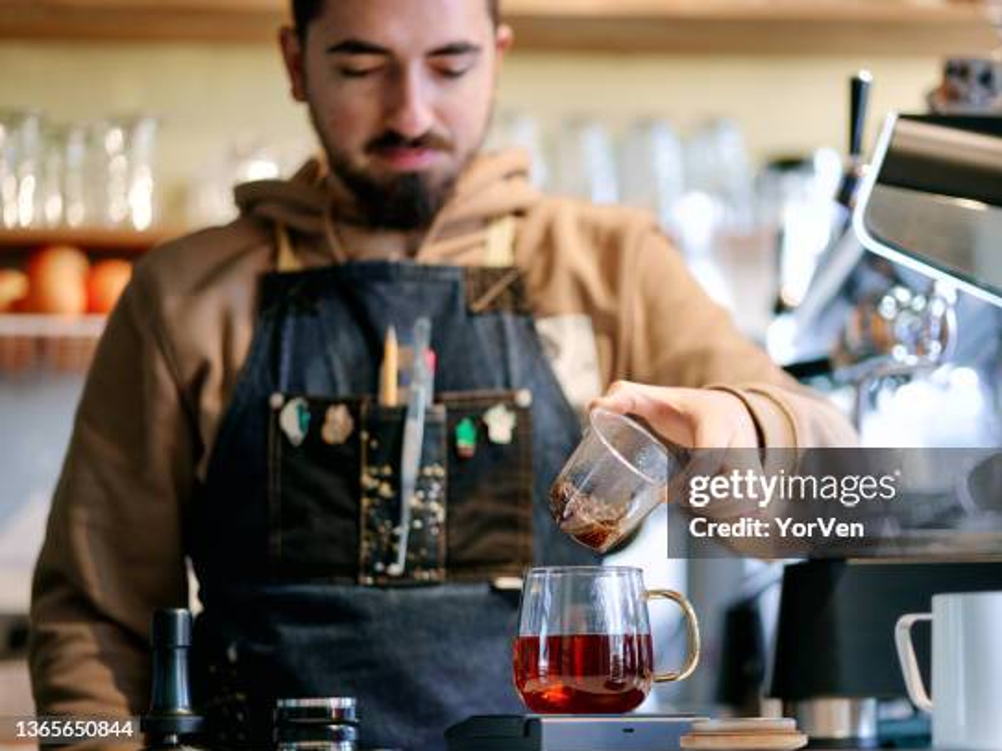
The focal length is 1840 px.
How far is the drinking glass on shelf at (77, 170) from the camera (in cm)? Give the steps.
Opposite edges: (74, 125), (75, 228)
True size ≈ 19.6 cm
Size in pixels = √((75 - 74)² + (228 - 125)²) = 103 px
Depth = focal length · true size / size in pixels = 1840 · 19.6 / 103 = 350.1 cm
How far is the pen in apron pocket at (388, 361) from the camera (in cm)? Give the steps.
Opposite edges: (388, 326), (388, 406)
True size ≈ 8.4 cm
Size in pixels = 406 - 326 = 80 px
Depth = focal length · true size / size in pixels = 1840 · 8.4 / 80 = 193.2 cm
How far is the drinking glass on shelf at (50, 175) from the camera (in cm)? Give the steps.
Opposite edges: (50, 123), (50, 228)
True size ≈ 19.9 cm
Size in pixels = 228 - 123 = 105 px
Depth = focal length · true size / size in pixels = 1840 · 19.9 / 105 = 348.7 cm
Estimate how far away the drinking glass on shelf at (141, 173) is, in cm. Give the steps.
Opposite edges: (144, 116), (139, 230)
True size ≈ 21.7 cm
Size in pixels = √((144 - 139)² + (230 - 116)²) = 114 px
Depth = focal length · true size / size in pixels = 1840 · 21.7 / 114 = 350.2 cm
